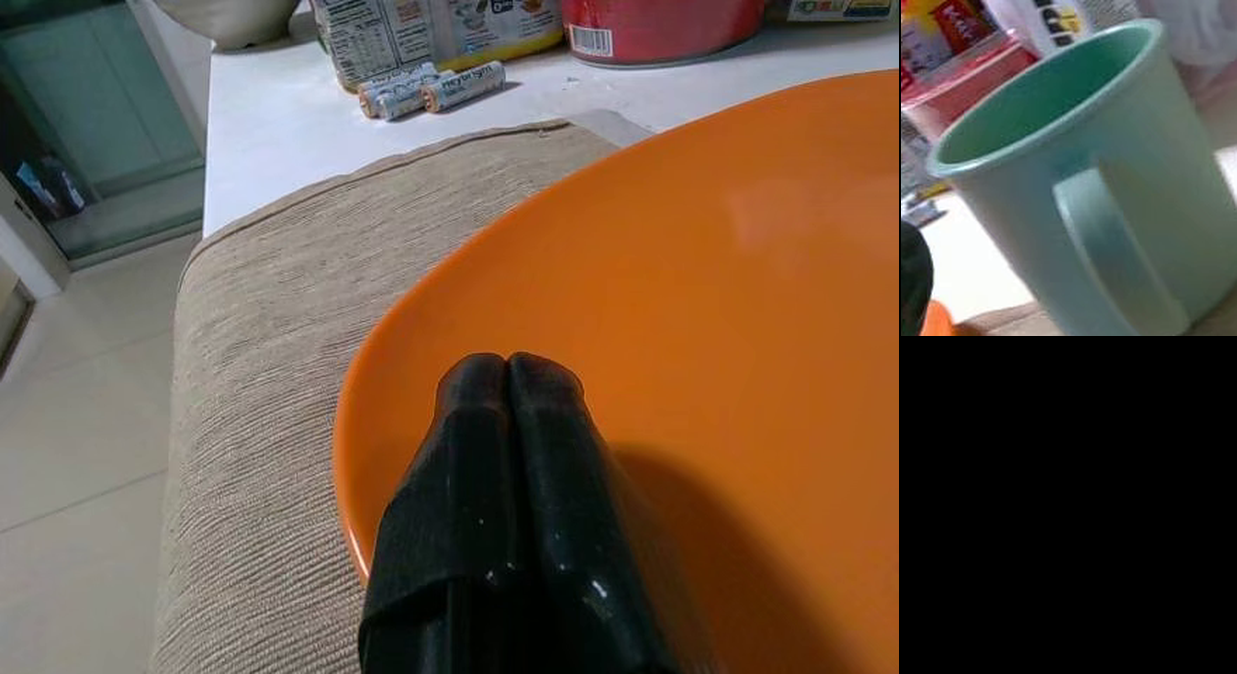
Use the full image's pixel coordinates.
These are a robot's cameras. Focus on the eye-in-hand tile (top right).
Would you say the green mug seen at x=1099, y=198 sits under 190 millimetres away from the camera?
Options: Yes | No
Yes
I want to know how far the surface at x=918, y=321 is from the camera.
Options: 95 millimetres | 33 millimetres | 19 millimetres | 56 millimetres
95 millimetres
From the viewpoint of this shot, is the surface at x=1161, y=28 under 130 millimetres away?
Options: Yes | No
No
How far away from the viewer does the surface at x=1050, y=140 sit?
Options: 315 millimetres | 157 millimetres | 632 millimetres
157 millimetres
